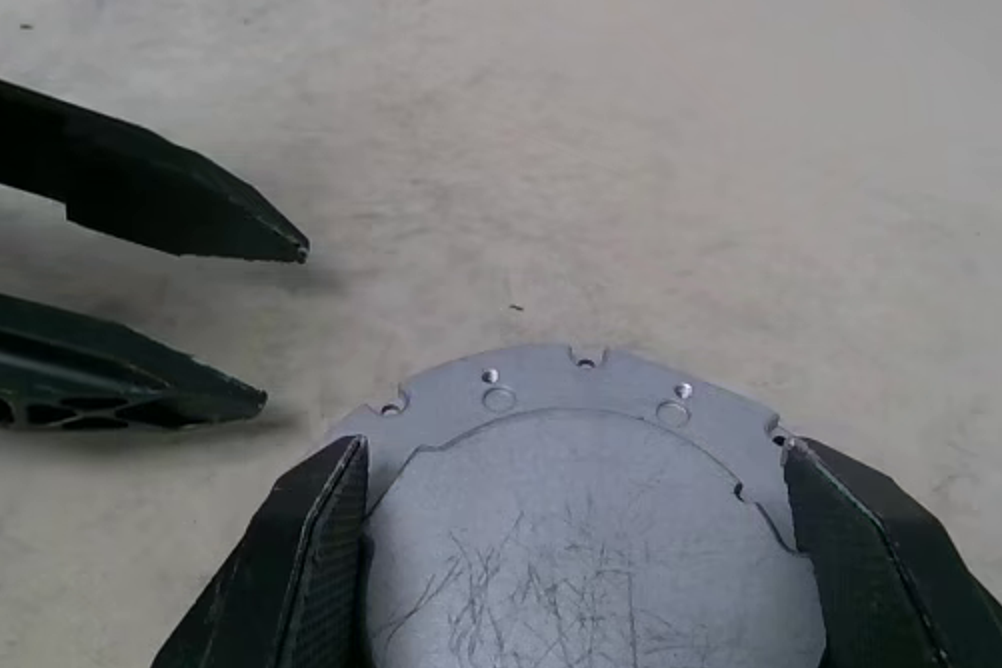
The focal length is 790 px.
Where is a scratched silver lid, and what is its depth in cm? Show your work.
Position in the image: (595, 631)
Edge pixels: (365, 588), (815, 588)
Span in the image = 815 − 365 = 450 px
Actual span ≈ 5.4 cm
Depth = focal length × actual span ÷ span in the image = 790 × 5.4 ÷ 450 = 9.5 cm
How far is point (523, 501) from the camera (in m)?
0.102
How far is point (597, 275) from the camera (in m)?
0.176
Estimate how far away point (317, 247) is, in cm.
18.1
